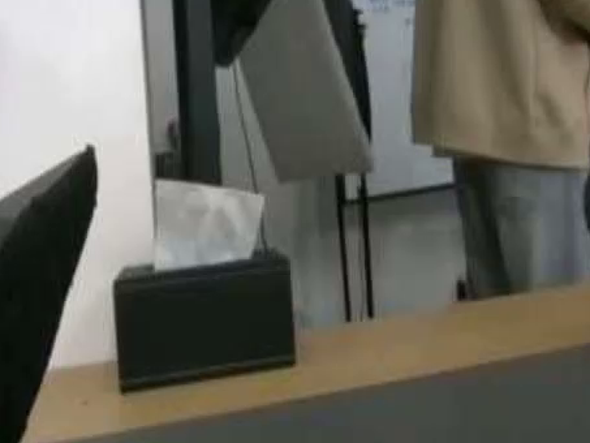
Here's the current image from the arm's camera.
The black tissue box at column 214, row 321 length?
19.4 centimeters
